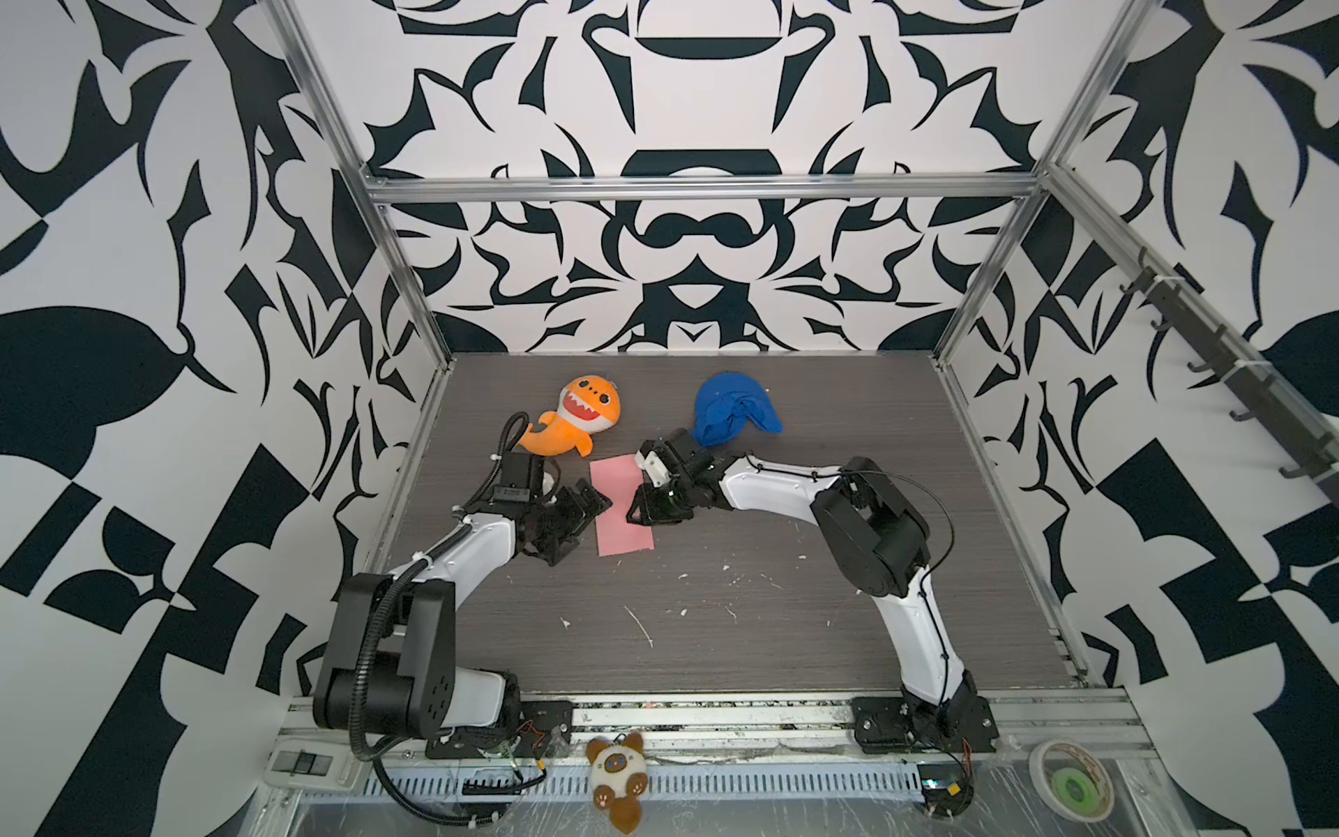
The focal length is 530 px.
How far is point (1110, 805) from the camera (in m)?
0.681
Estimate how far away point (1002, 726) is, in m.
0.775
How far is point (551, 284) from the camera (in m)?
1.146
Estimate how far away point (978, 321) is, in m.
1.171
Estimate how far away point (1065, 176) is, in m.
0.900
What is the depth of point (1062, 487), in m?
0.918
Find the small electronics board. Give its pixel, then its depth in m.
(948, 791), 0.713 m
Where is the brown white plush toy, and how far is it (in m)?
(618, 768), 0.696 m
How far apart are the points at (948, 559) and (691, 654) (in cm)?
43.7
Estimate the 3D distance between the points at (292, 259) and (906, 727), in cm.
111.8
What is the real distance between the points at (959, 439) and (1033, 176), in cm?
51.2
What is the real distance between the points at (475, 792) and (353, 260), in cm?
89.2
